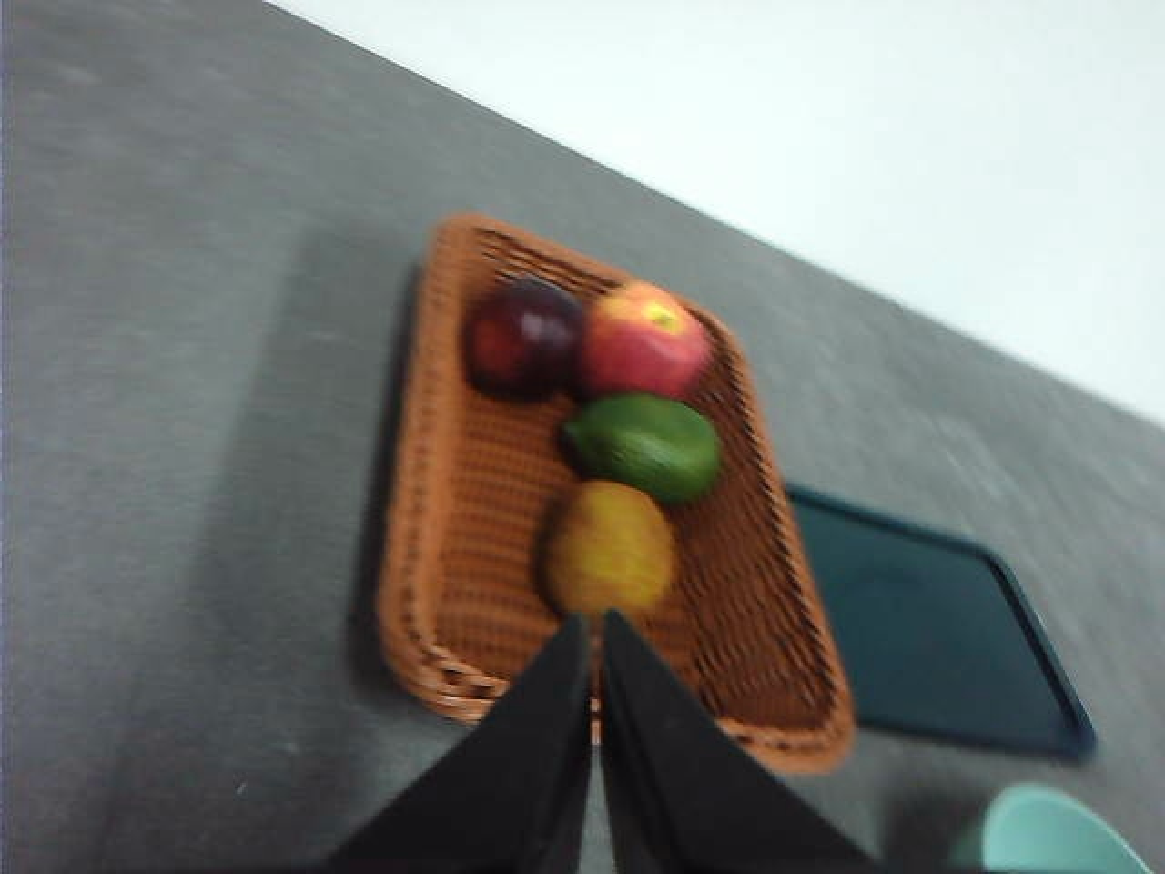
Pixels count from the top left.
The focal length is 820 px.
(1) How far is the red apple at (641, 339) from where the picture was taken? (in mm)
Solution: 427 mm
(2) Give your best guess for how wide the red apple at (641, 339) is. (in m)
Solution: 0.07 m
